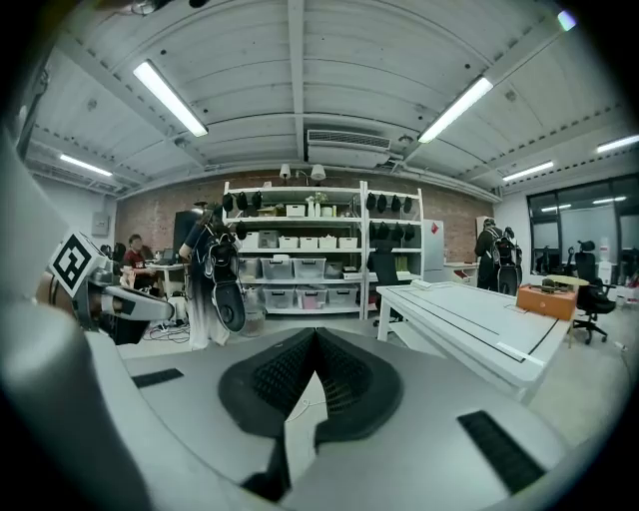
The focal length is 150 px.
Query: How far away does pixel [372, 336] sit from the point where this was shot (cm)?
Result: 158.6 cm
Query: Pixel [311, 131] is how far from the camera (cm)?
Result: 177.8 cm
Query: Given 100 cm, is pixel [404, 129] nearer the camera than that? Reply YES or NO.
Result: NO
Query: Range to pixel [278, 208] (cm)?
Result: 198.0 cm
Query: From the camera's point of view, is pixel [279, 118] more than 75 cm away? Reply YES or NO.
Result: YES
